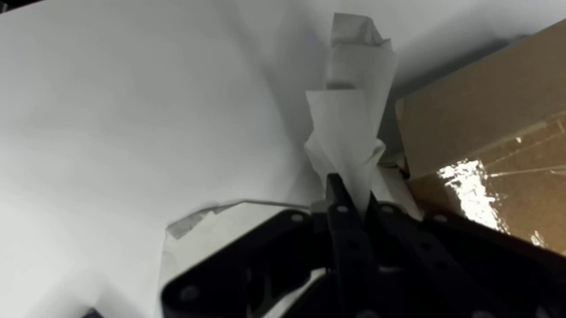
Quick one: the spot at 250,99 nearer the lens than the carton @ 481,101?
Nope.
Depth to the tabletop @ 133,123, please.
7.9 inches.
What is the true 3D distance from the spot at 448,69 to the tabletop @ 133,123?
7.7 inches.
